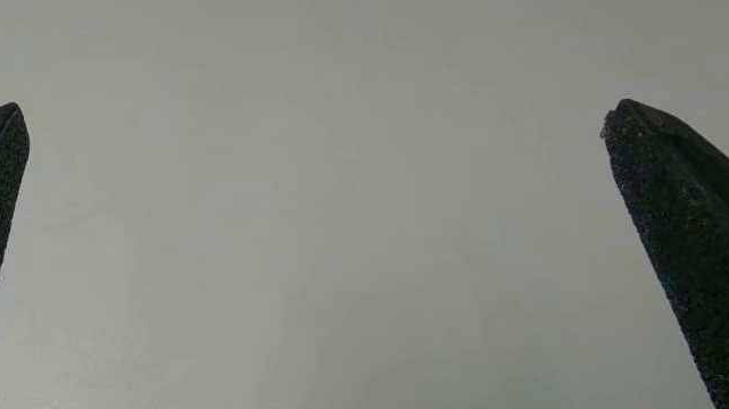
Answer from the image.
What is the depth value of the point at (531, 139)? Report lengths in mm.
About 323 mm.
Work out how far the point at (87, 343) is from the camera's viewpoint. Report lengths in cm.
About 23.0 cm.
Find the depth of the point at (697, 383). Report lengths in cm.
Looks like 25.4 cm.
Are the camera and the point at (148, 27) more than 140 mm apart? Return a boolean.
True
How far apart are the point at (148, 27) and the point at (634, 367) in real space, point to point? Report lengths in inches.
It comes to 9.9 in.
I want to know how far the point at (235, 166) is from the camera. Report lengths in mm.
I'd estimate 290 mm.
